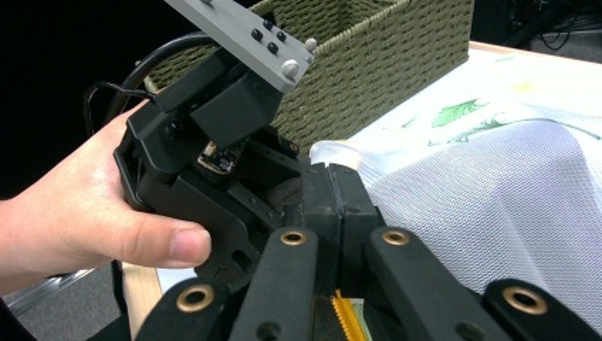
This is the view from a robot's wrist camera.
The distance from the camera to pixel (158, 243) is 5 inches.
The distance from the camera to pixel (384, 60) is 13 inches.
The distance from the camera to pixel (220, 158) is 5 inches.
The distance from the camera to pixel (39, 273) is 6 inches.
